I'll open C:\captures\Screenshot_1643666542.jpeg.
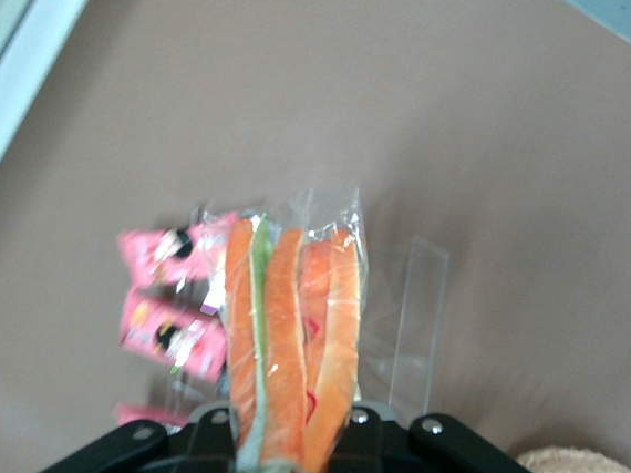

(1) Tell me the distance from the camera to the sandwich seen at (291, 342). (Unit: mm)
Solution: In this image, the depth of the sandwich seen at (291, 342) is roughly 121 mm.
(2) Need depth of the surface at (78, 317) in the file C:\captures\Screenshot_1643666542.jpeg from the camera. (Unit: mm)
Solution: The photo places the surface at (78, 317) in the file C:\captures\Screenshot_1643666542.jpeg at a depth of 488 mm.
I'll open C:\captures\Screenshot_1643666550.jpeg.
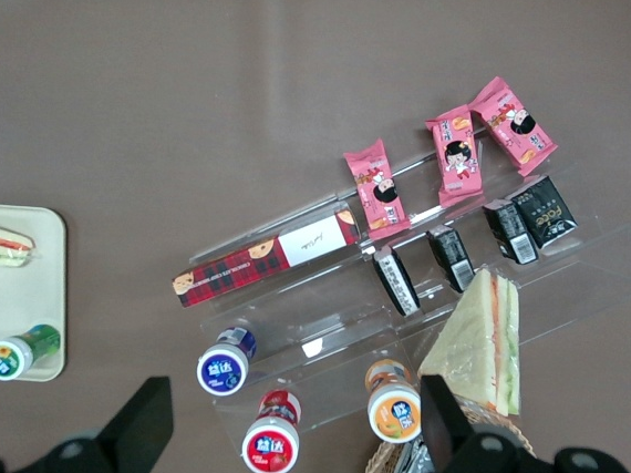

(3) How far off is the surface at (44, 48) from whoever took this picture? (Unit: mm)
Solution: In camera coordinates, the surface at (44, 48) has a depth of 615 mm.
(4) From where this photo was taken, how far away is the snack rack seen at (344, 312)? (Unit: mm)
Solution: Looking through the camera, the snack rack seen at (344, 312) is about 623 mm away.
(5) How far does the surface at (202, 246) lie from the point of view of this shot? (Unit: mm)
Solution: From the lens, the surface at (202, 246) is about 638 mm away.
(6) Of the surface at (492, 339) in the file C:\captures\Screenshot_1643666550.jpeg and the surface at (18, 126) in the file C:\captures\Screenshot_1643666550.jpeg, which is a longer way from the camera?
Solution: As for the surface at (492, 339) in the file C:\captures\Screenshot_1643666550.jpeg and the surface at (18, 126) in the file C:\captures\Screenshot_1643666550.jpeg, the farther away is the surface at (18, 126) in the file C:\captures\Screenshot_1643666550.jpeg.
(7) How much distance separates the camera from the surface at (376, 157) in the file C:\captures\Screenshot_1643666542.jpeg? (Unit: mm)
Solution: From the lens, the surface at (376, 157) in the file C:\captures\Screenshot_1643666542.jpeg is about 444 mm away.
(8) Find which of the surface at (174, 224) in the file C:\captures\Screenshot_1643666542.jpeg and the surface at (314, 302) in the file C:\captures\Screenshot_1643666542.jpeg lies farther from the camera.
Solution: For the surface at (174, 224) in the file C:\captures\Screenshot_1643666542.jpeg versus the surface at (314, 302) in the file C:\captures\Screenshot_1643666542.jpeg, the deeper object is the surface at (174, 224) in the file C:\captures\Screenshot_1643666542.jpeg.
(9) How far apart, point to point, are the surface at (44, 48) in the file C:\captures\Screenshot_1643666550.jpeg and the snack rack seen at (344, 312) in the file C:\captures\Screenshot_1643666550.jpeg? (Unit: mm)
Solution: Between the surface at (44, 48) in the file C:\captures\Screenshot_1643666550.jpeg and the snack rack seen at (344, 312) in the file C:\captures\Screenshot_1643666550.jpeg, the distance is 577 mm.
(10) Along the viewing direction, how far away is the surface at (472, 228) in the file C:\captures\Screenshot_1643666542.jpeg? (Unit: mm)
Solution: The scene depth at the surface at (472, 228) in the file C:\captures\Screenshot_1643666542.jpeg is 441 mm.
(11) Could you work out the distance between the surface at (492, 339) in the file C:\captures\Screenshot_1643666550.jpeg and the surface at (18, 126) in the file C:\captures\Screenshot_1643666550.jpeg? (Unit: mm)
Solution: The segment joining the surface at (492, 339) in the file C:\captures\Screenshot_1643666550.jpeg and the surface at (18, 126) in the file C:\captures\Screenshot_1643666550.jpeg has a length of 698 mm.
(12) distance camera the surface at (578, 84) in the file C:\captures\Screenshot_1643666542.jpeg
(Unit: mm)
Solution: The camera sees the surface at (578, 84) in the file C:\captures\Screenshot_1643666542.jpeg at a depth of 420 mm.
